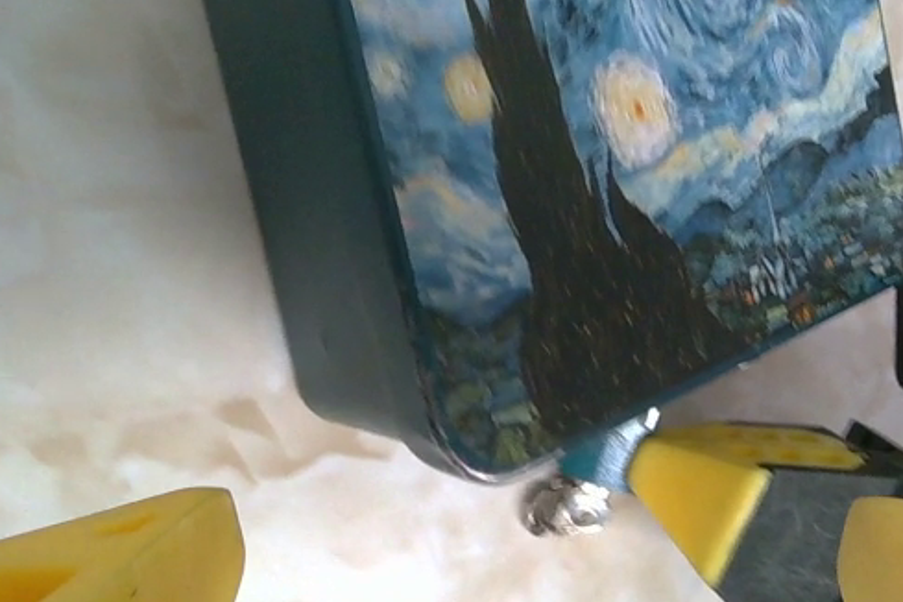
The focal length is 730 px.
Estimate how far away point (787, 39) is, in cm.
18.4
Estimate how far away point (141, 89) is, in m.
0.164
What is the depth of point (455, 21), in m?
0.126
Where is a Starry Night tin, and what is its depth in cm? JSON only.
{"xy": [554, 65], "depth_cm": 13.9}
